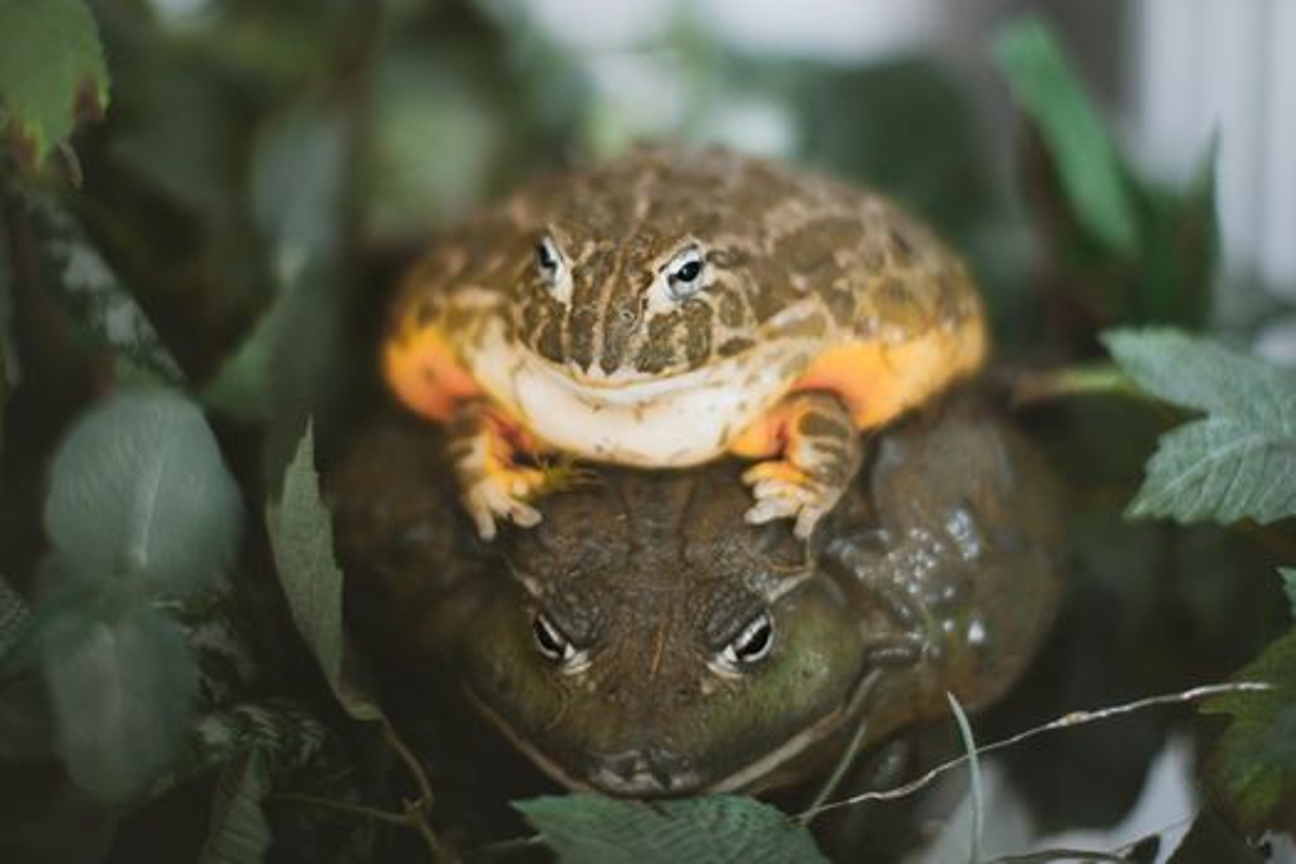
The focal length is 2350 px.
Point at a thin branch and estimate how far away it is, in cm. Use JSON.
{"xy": [1035, 731], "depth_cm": 51.3}
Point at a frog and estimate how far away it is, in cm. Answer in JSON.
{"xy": [712, 606], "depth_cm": 51.6}
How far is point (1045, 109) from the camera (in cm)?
66.5
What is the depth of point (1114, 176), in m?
0.676
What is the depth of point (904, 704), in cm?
54.5
